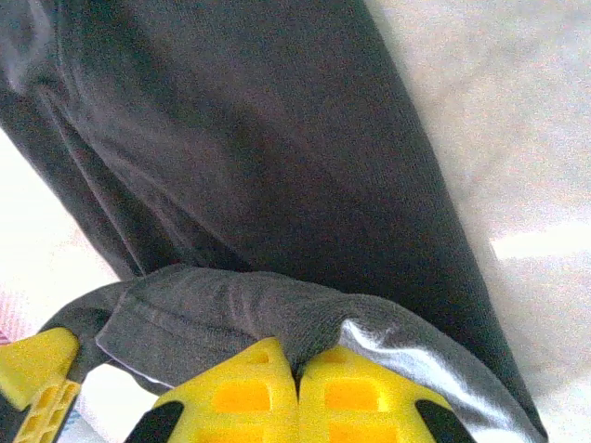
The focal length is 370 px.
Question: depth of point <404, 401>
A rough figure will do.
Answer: Depth: 6cm.

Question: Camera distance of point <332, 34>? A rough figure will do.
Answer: Around 12cm.

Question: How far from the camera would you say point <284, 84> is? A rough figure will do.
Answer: 13cm, roughly.

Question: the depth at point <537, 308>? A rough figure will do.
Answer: Close to 14cm.

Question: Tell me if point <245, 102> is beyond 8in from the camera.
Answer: No

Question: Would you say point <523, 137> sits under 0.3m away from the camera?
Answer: Yes

